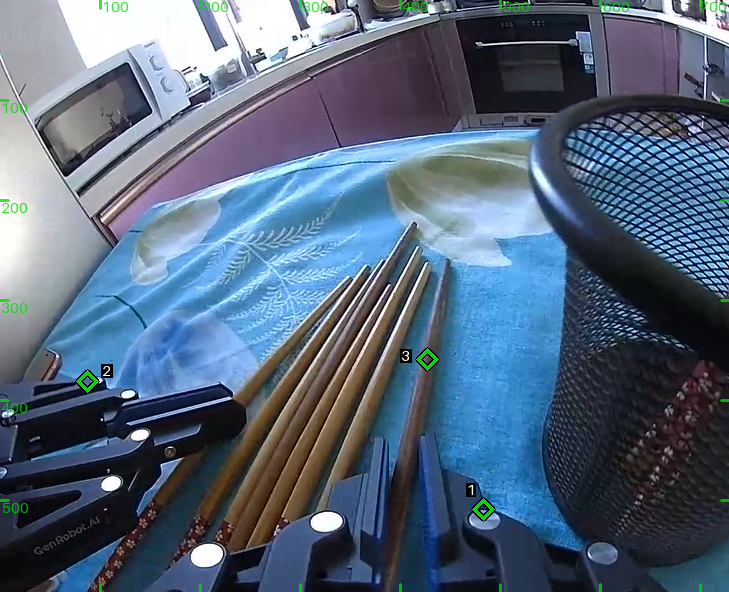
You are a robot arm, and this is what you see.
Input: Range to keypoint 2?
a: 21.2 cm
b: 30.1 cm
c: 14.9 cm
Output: c
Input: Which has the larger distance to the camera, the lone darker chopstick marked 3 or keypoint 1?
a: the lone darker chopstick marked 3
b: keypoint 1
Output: a
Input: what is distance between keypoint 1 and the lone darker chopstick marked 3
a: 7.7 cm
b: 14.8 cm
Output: a
